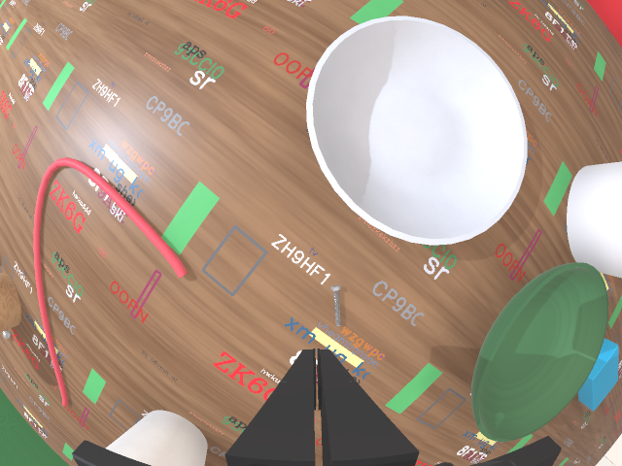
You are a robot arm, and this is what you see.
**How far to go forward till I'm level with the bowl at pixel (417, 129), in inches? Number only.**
2.2

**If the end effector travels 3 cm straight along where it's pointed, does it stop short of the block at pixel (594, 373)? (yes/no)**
Yes.

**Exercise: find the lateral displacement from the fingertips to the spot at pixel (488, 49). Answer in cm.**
right 12.7

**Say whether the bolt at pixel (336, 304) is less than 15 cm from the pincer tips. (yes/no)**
Yes.

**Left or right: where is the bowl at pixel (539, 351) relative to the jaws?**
right

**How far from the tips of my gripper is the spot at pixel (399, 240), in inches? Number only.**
3.5

